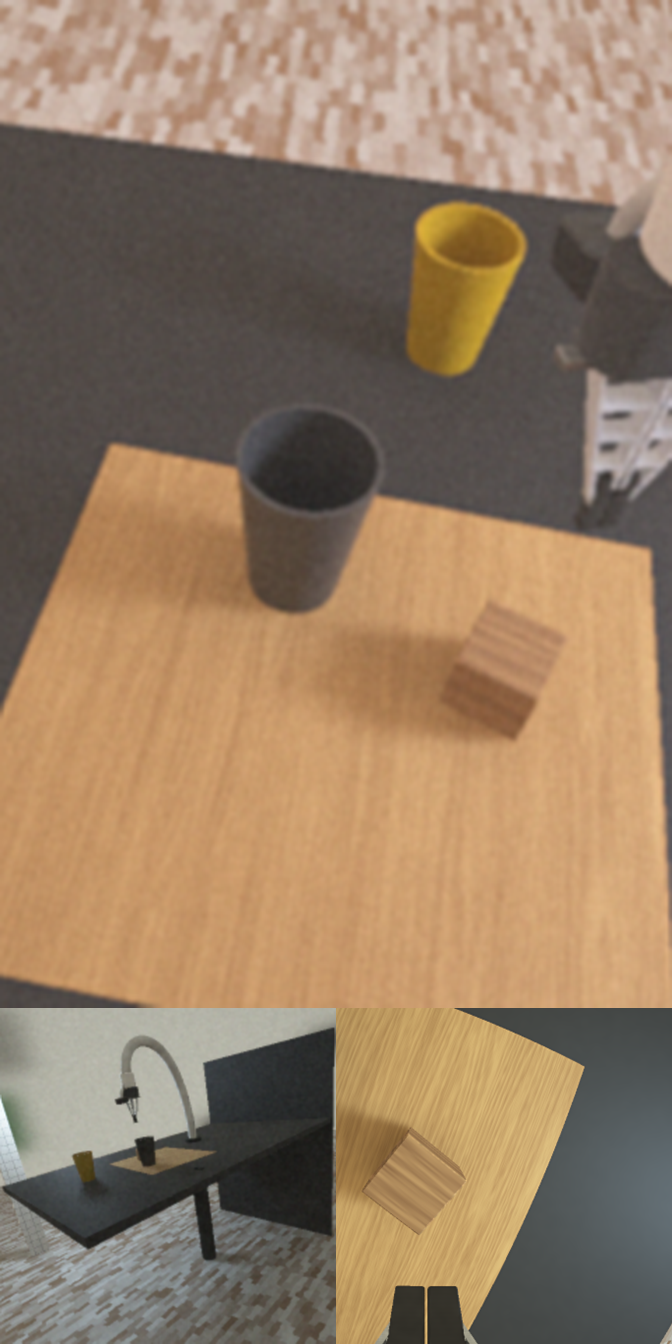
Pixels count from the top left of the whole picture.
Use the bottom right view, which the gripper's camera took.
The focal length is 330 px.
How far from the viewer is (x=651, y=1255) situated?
340 mm

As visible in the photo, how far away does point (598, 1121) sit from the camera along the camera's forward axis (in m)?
0.287

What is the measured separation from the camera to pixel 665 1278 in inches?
13.97

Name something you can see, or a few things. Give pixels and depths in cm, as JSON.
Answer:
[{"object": "cube", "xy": [415, 1182], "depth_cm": 21.1}]

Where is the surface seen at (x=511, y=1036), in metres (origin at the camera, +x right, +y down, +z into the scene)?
(0.009, -0.111, 0.252)

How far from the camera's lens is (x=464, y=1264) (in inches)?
11.31

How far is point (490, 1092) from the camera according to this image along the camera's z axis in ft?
0.848

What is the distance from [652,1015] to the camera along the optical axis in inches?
10.98

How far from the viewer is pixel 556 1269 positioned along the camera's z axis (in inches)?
12.28

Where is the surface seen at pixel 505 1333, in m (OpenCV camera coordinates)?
(0.007, 0.161, 0.318)

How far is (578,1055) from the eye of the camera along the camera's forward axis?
0.884ft
